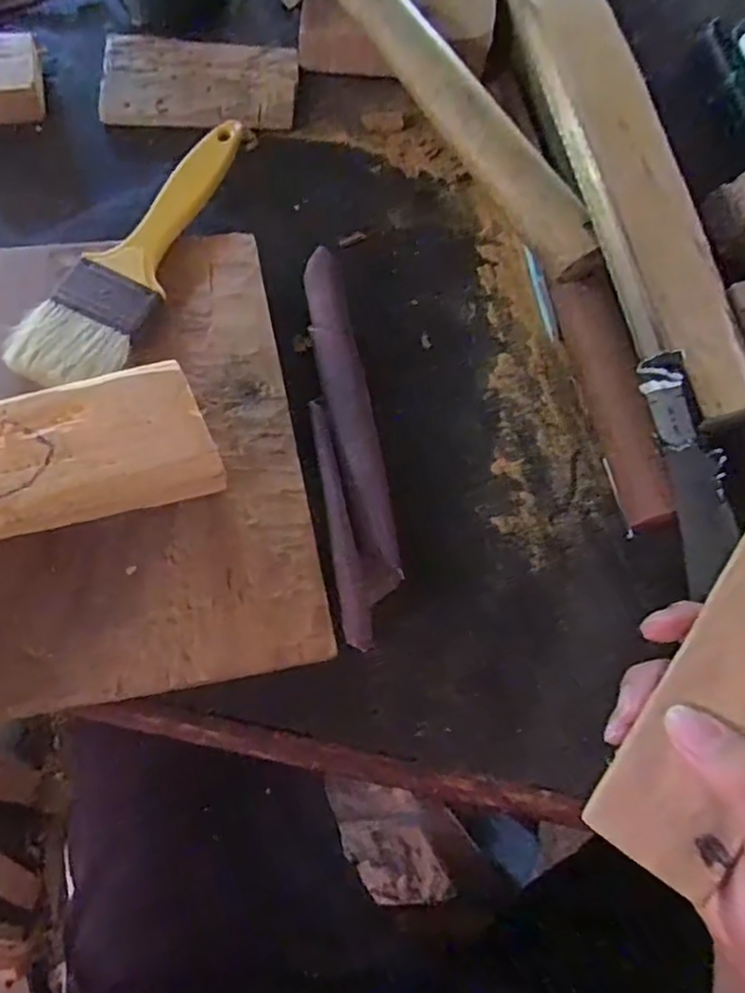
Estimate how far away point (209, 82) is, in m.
0.392
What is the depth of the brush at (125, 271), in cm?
32.6
